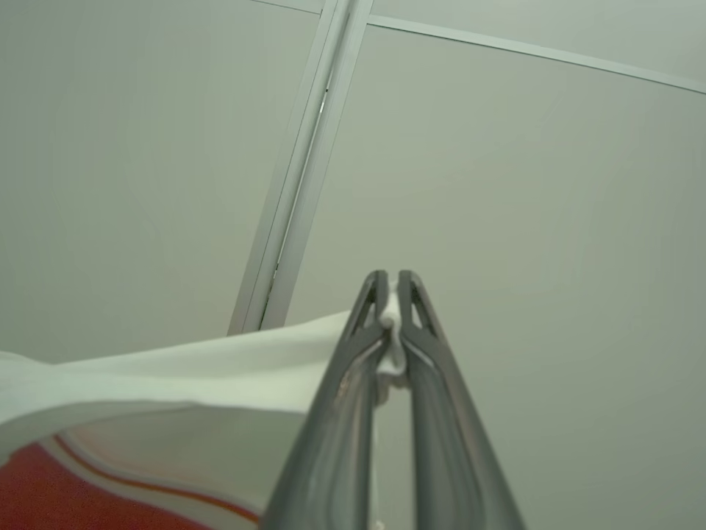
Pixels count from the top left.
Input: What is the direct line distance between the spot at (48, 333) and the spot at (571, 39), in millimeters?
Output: around 912 mm
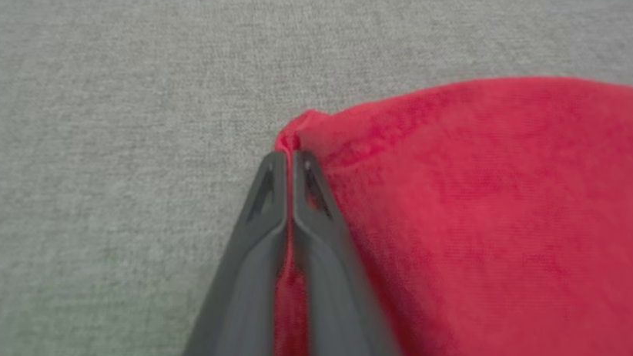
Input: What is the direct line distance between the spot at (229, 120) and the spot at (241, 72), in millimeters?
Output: around 21 mm
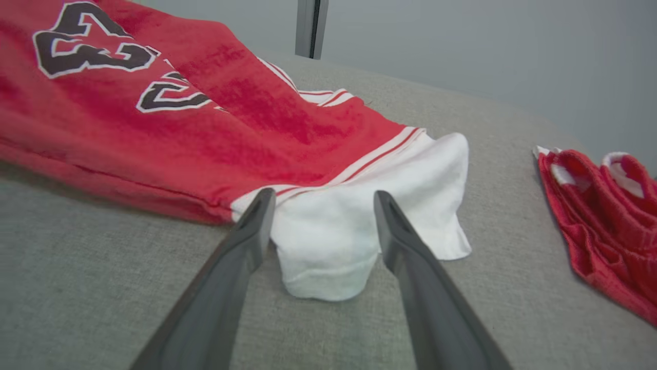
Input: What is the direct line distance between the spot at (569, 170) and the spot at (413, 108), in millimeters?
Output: around 145 mm
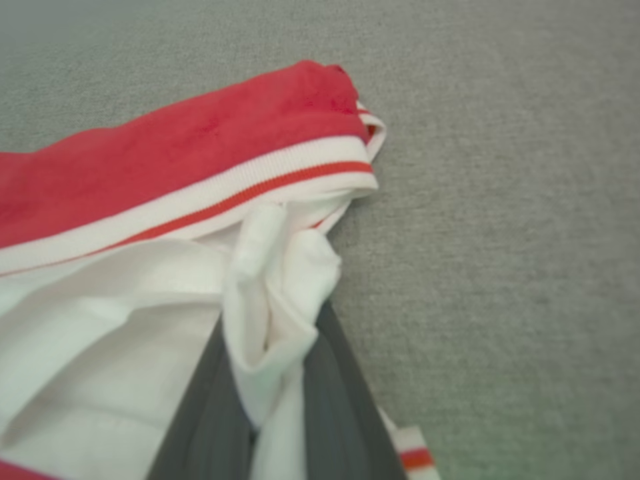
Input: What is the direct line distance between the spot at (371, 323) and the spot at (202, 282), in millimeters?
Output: around 47 mm
